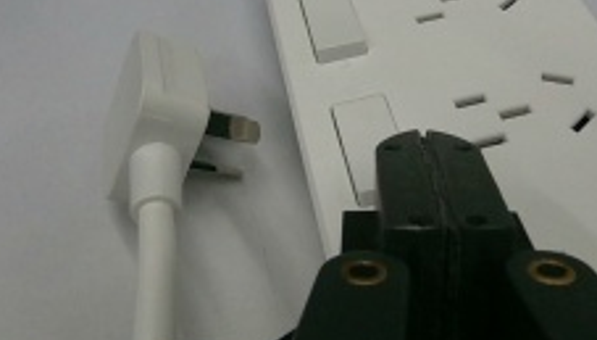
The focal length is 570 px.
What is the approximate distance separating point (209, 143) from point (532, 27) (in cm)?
9.6

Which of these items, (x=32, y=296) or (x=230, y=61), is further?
(x=230, y=61)

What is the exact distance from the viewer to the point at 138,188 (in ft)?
0.415

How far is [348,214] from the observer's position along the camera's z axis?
90 millimetres

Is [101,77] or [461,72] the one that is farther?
[101,77]

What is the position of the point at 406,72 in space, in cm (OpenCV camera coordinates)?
(2.7, -2.5, 14.2)

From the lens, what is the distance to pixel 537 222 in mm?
114

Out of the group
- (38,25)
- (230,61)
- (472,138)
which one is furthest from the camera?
(38,25)

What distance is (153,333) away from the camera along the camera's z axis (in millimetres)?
105

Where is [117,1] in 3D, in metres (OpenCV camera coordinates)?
(-0.064, -0.061, 0.213)

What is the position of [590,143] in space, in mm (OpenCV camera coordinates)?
(66, -6, 122)

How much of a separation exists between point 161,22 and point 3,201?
0.076 metres

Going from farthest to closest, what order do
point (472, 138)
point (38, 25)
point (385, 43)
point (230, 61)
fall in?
point (38, 25) > point (230, 61) > point (385, 43) > point (472, 138)

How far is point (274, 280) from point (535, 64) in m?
0.084

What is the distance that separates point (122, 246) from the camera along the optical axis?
155mm

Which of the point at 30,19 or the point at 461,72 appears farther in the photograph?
the point at 30,19

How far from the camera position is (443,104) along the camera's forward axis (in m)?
0.134

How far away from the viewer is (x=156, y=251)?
11.6 centimetres

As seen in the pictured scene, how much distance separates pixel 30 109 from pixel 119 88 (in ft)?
0.159

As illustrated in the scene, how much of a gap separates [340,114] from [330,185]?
20mm

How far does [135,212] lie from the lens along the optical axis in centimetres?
12.4

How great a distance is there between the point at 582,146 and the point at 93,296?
0.399 feet

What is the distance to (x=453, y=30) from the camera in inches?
5.80
